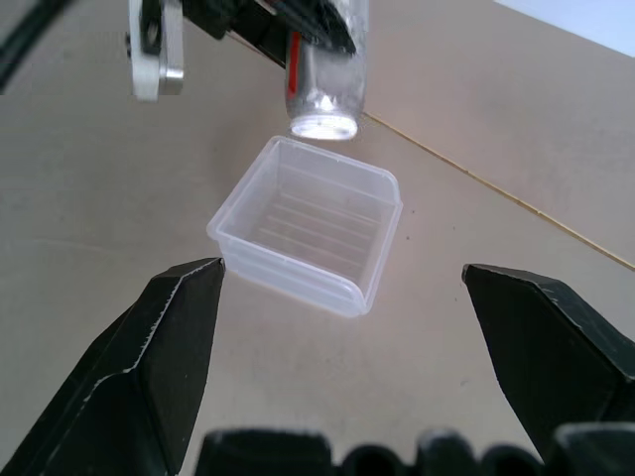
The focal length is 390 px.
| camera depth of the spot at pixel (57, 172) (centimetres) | 30 |
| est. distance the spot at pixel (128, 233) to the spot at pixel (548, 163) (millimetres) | 373 |
